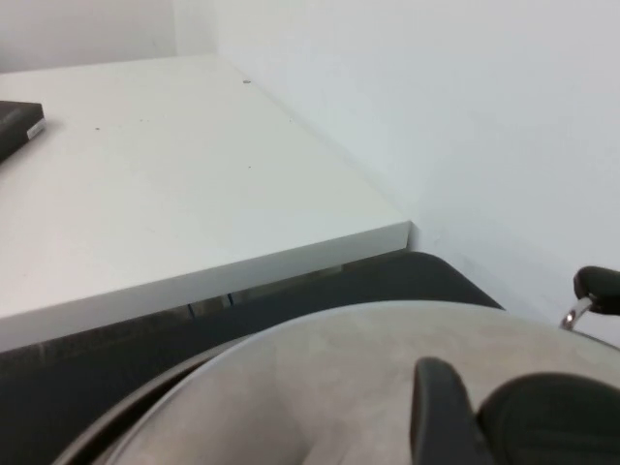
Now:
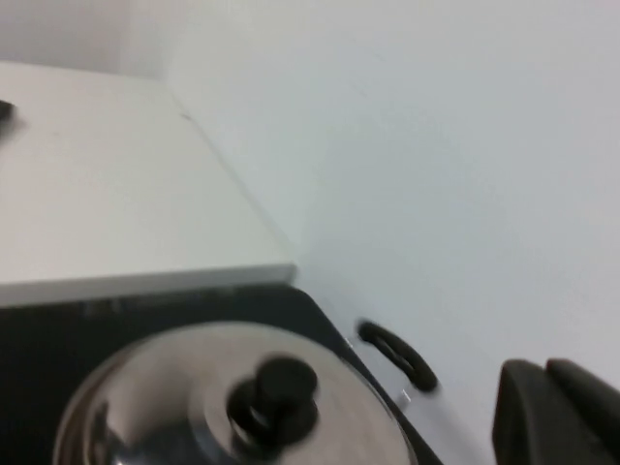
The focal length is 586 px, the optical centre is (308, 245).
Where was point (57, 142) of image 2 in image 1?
[93, 136]
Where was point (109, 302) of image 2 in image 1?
[155, 315]
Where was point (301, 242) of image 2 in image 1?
[415, 188]
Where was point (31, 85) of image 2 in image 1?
[68, 87]
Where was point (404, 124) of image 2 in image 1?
out of view
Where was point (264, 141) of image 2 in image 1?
[340, 69]
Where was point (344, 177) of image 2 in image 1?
[459, 68]
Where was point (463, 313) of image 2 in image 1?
out of view
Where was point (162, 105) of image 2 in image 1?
[219, 76]
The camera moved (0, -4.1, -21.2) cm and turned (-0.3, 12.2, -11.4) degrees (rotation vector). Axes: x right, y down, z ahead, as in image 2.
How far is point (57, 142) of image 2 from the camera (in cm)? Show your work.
Match in image 1: (93, 136)
Lens distortion: small
Corrected for the turn = (93, 136) rotated by (0.3, -12.2, 11.4) degrees = (-32, 63)
Parallax in x = -32 - 57 = -89 px
Pixels from centre = -32 - 308 = -340 px
Depth = (focal length · move right - pixels from centre · move ahead) / parallax = (586 · 0 - (-340) · (-21.2)) / (-89) = (0 - 7208) / (-89) = -7208 / (-89) = 81.0 cm
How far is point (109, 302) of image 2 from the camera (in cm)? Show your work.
Match in image 1: (155, 315)
Lens distortion: small
Corrected for the turn = (155, 315) rotated by (0.3, -12.2, 11.4) degrees = (1, 270)
Parallax in x = 1 - 109 = -108 px
Pixels from centre = 1 - 308 = -307 px
Depth = (focal length · move right - pixels from centre · move ahead) / parallax = (586 · 0 - (-307) · (-21.2)) / (-108) = (0 - 6508.4) / (-108) = -6508.4 / (-108) = 60.3 cm
